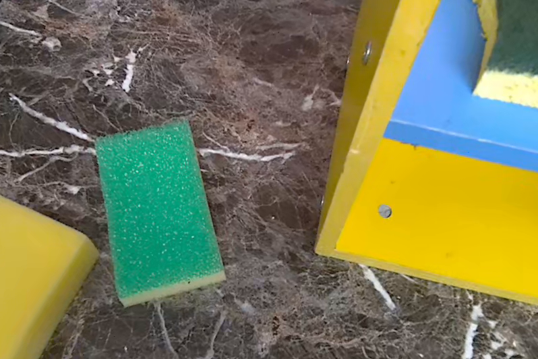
Which way should the bright green sponge located at 160,212 slide to reach the farther side edge of the photo, right or left?
Right.
Which half of the photo, right or left, would you crop off to get rid of the bright green sponge located at 160,212?
Left.
